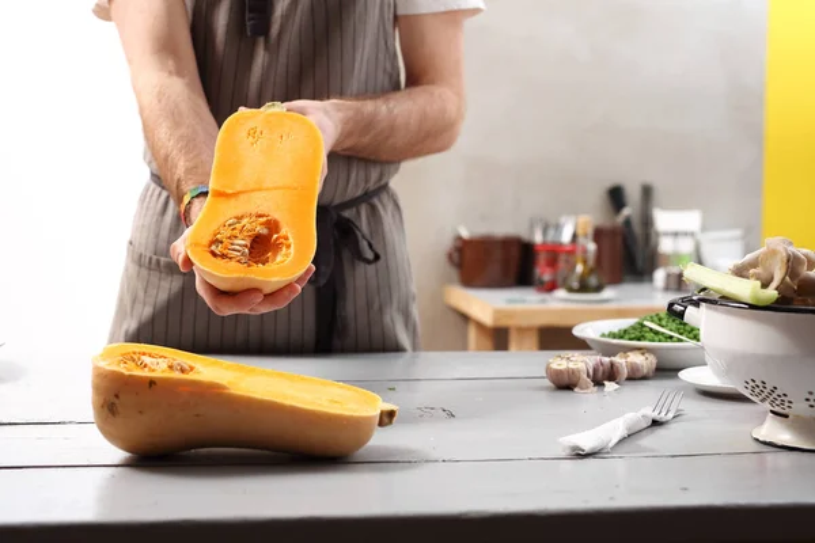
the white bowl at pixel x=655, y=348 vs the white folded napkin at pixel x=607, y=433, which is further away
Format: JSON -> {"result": "white bowl"}
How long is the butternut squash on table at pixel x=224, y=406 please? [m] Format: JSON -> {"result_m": 0.28}
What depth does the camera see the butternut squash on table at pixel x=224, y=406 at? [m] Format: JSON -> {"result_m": 1.46}
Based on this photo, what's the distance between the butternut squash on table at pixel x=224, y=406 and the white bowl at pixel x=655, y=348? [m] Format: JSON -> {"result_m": 0.62}
